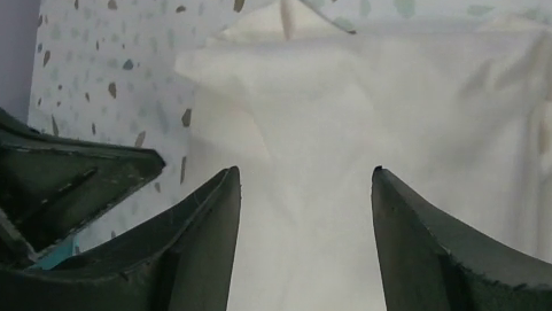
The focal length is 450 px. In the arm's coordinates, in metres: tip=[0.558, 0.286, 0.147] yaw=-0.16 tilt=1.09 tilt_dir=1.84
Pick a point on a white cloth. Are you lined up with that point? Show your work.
White cloth: pixel (491, 117)
Going straight down, the gripper lands at: (419, 171)
Offset right in the picture ≈ 0.034 m
Offset up in the picture ≈ 0.025 m
Picture right, in the arm's axes = (cos(yaw), sin(yaw)) = (cos(-0.16), sin(-0.16)) = (0.987, -0.159)
Picture up, in the arm's axes = (-sin(yaw), cos(yaw)) = (0.159, 0.987)
Move = offset right · picture right + offset up · picture up = 0.034 · (0.987, -0.159) + 0.025 · (0.159, 0.987) = (0.038, 0.019) m
Goal = tip + move = (0.558, 0.286) + (0.038, 0.019) = (0.596, 0.305) m
Distance to move = √(0.038² + 0.019²) = 0.042 m
Lined up (within 0.02 m)? 0.042 ≥ 0.02, so no
